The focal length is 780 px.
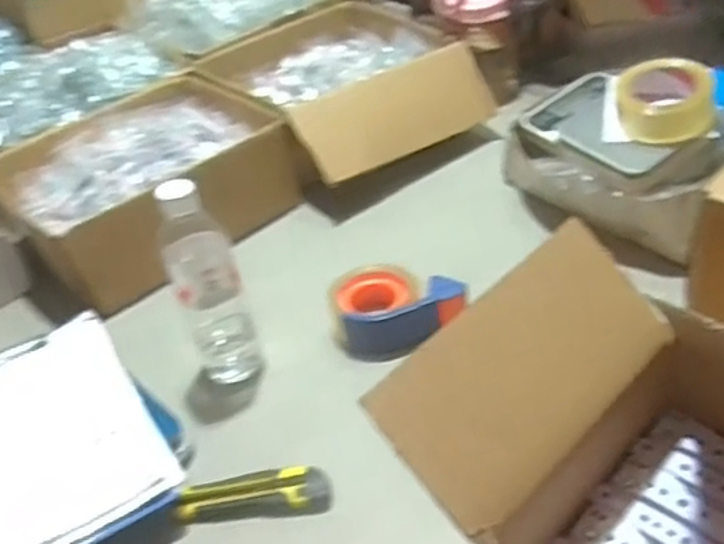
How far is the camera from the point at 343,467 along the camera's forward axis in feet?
2.379

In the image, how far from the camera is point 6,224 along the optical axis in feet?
3.411

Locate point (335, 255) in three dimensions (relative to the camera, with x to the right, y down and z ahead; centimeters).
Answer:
(-3.2, -2.0, 102.0)

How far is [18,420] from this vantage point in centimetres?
80.5

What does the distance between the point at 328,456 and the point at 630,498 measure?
0.291m

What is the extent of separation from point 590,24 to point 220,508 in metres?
1.026

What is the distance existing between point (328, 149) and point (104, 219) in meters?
0.301

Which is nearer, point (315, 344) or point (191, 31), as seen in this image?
point (315, 344)

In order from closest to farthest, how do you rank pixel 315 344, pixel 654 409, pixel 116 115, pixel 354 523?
pixel 654 409, pixel 354 523, pixel 315 344, pixel 116 115

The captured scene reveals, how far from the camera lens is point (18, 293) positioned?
102.1 cm

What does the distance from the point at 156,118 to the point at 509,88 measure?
53.7 centimetres

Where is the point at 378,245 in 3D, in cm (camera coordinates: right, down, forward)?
(2.4, -3.5, 102.6)

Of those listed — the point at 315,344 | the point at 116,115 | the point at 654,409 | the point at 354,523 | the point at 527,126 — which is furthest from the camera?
the point at 116,115

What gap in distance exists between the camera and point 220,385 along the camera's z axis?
0.858m

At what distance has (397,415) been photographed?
469mm

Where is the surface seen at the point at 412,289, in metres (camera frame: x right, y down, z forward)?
(0.057, 0.020, 0.865)

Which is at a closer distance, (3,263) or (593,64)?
(3,263)

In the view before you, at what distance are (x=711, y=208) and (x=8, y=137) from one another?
959mm

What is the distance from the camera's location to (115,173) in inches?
41.58

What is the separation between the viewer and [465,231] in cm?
103.2

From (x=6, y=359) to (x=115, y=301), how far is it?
5.44 inches

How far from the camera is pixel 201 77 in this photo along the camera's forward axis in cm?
118.8

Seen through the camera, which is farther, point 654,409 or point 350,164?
point 350,164
